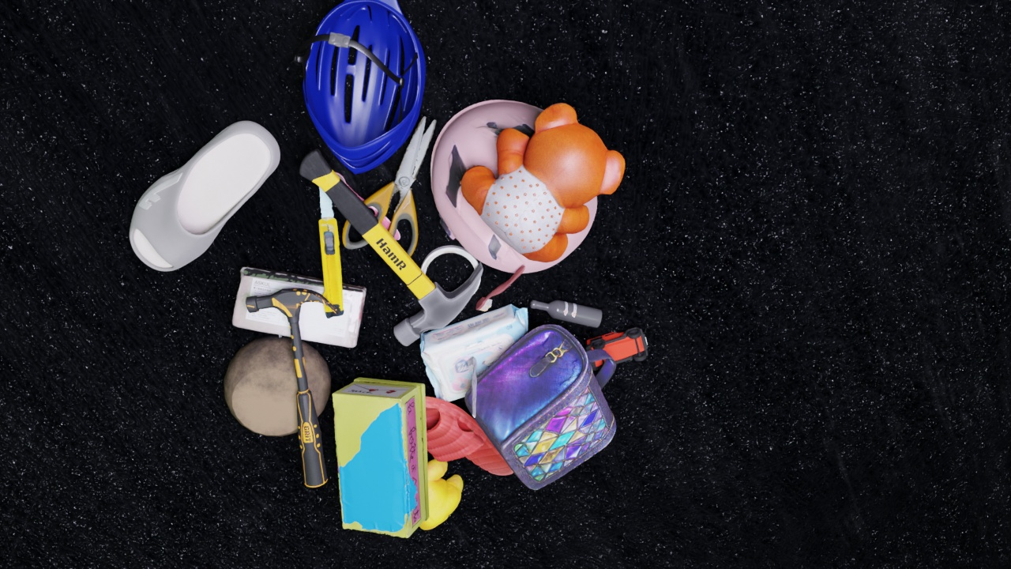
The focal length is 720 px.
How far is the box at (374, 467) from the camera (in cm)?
109.3
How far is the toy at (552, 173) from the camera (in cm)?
88.7
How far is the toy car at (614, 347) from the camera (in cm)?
116.0
